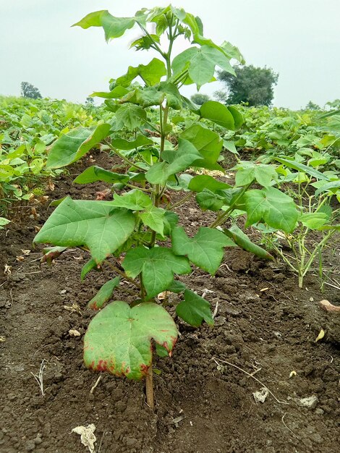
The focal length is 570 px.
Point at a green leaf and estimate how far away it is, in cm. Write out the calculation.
Position in the image: (88, 226)
Endpoints: (43, 226), (134, 228)
Apparent span = √((134 − 43)² + (228 − 226)²) = 91 px
Actual span ≈ 10.9 cm
Distance = focal length × actual span ÷ apparent span = 570 × 10.9 ÷ 91 = 68.3 cm
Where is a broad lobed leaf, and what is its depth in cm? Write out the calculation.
Position in the image: (127, 338)
Endpoints: (84, 357), (172, 319)
Apparent span = √((172 − 84)² + (357 − 319)²) = 96 px
Actual span ≈ 11.5 cm
Distance = focal length × actual span ÷ apparent span = 570 × 11.5 ÷ 96 = 68.3 cm
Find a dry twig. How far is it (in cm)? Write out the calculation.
Position in the image: (251, 376)
Endpoints: (213, 357), (289, 404)
Apparent span = √((289 − 213)² + (404 − 357)²) = 89 px
Actual span ≈ 13.2 cm
Distance = focal length × actual span ÷ apparent span = 570 × 13.2 ÷ 89 = 84.5 cm
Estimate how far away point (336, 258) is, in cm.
125.3
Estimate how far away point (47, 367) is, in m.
0.858
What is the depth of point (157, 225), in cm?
67.3
